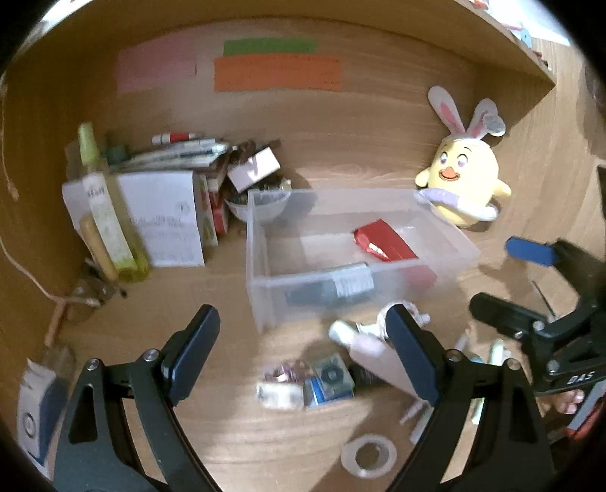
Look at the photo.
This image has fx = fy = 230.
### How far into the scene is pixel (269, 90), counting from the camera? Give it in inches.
12.2

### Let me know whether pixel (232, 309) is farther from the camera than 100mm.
Yes.

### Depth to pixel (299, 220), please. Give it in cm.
33.6

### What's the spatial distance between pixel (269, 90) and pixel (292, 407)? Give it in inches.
16.1

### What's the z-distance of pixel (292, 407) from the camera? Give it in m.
0.152

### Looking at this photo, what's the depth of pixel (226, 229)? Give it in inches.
13.5

